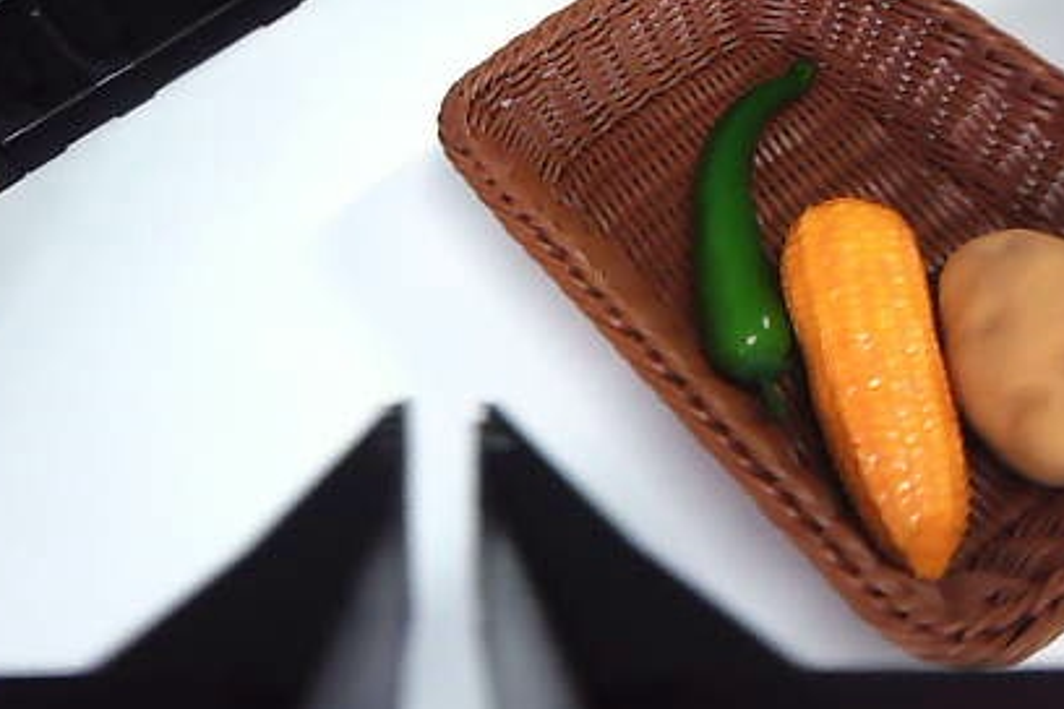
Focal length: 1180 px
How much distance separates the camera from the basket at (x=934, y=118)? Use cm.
around 48.7 cm
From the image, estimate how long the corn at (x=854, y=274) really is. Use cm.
around 13.0 cm
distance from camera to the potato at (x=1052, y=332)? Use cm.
around 37.7 cm
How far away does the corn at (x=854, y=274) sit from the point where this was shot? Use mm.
around 413 mm
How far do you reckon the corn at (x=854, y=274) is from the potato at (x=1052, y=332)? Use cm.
around 6.4 cm
